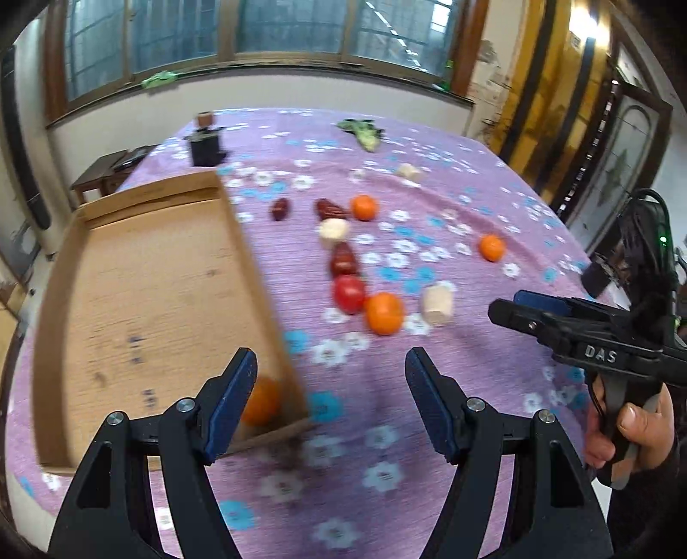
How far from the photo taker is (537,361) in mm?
206

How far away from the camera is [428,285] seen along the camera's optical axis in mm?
256

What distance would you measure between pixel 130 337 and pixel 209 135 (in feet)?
1.067

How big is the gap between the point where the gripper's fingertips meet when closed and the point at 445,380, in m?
0.061

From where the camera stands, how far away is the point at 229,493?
0.116 m

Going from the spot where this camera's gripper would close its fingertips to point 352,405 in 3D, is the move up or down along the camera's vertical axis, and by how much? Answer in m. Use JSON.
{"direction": "down", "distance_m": 0.051}

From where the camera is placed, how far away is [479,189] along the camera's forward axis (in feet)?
1.453

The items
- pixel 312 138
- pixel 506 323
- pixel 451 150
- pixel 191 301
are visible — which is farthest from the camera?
pixel 451 150

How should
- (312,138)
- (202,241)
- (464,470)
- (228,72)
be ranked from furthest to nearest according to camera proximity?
1. (228,72)
2. (312,138)
3. (202,241)
4. (464,470)

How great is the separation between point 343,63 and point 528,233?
126.4 cm

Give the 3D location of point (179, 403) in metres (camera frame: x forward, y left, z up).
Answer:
(0.070, 0.049, -0.040)

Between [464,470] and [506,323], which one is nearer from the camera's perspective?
[464,470]

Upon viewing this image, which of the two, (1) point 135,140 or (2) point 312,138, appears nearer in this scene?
(2) point 312,138

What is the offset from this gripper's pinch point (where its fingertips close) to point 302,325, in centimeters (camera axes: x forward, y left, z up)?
(8.0, 2.2, 0.0)

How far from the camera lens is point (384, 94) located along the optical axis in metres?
1.113

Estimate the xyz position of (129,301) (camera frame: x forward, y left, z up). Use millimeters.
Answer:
(187, 180, -17)

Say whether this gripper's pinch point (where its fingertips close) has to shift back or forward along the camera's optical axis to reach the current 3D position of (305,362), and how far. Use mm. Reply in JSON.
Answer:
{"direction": "forward", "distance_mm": 59}

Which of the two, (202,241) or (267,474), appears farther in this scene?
(202,241)

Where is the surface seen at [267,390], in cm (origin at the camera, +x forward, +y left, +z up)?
(14.6, 3.8, -6.4)

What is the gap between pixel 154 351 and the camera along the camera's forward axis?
16.6 centimetres

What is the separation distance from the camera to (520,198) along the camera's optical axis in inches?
18.34

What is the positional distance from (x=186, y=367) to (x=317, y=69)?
4.526 feet

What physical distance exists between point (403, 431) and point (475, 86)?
5.562 feet

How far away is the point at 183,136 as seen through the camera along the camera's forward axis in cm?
45.4

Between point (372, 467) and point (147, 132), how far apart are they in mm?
1714

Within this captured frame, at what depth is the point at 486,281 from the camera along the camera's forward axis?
273 millimetres

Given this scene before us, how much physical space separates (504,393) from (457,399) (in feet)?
0.543
